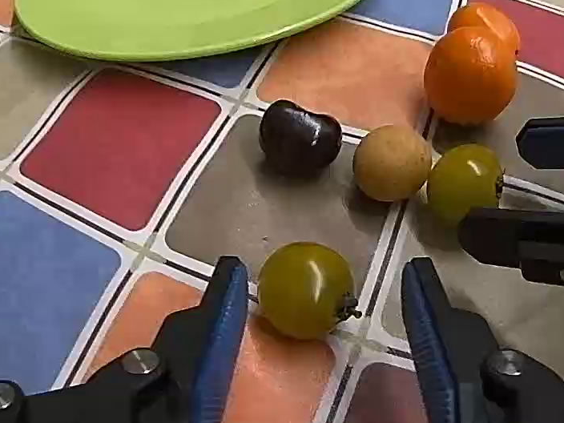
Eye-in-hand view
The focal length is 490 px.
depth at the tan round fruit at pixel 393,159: 0.16 m
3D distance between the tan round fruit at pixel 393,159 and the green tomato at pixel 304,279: 0.05 m
